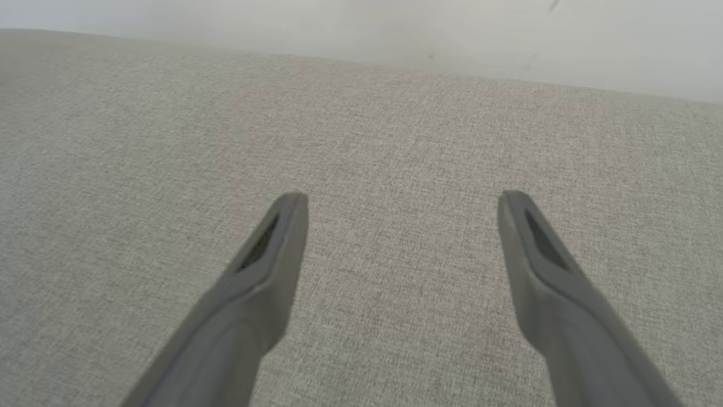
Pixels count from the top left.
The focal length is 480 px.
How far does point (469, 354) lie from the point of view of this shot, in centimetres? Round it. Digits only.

17

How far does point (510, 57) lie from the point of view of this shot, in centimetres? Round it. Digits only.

45

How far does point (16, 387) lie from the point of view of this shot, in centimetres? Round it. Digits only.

19

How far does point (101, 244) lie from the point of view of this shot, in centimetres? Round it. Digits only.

23

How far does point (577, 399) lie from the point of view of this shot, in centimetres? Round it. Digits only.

7

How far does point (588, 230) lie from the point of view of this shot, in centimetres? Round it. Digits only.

20

